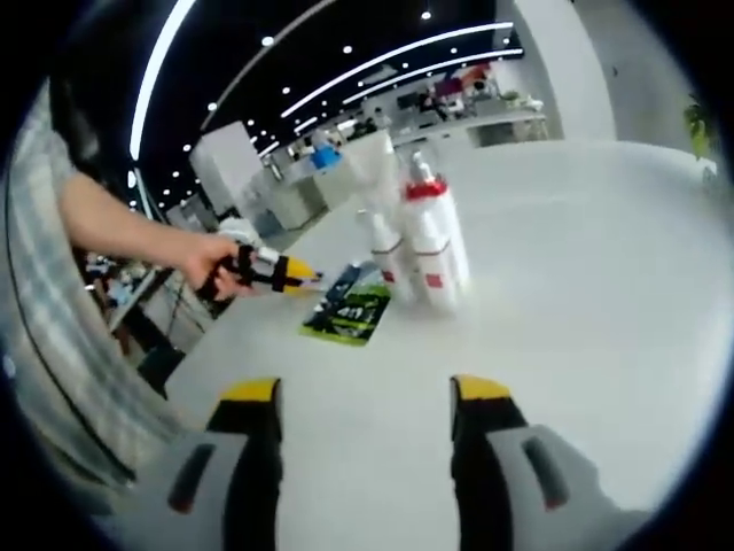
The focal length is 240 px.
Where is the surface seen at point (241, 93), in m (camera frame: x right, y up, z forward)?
(-2.073, 2.977, 2.740)

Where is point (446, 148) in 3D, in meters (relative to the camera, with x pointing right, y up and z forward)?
(0.730, 1.134, 1.895)

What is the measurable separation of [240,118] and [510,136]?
4.671 m

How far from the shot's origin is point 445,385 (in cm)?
18.1

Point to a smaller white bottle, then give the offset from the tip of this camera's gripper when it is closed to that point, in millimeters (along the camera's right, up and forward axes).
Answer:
[376,247], offset (-1, 80, 103)

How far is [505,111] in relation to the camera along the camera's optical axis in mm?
2252

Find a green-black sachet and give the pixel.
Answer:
[350, 312]

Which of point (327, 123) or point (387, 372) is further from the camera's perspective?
point (327, 123)

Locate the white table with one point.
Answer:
(596, 287)

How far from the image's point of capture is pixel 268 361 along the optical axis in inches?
11.65

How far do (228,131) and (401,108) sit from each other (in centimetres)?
356.1

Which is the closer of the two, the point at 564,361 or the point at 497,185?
the point at 564,361

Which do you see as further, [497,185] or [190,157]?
[190,157]

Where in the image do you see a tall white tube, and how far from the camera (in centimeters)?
[369,161], 20.6 centimeters

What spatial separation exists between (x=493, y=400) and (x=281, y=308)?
383 millimetres

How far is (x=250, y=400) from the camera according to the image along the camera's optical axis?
8.0 cm

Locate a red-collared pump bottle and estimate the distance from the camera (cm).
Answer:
(434,243), 18.9 cm

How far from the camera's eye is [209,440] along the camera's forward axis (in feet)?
0.166

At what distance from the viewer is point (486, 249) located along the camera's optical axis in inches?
12.19

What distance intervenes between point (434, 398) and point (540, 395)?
3.56 inches

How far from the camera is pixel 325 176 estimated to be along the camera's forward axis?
2.735 meters

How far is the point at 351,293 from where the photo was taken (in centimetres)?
34.5
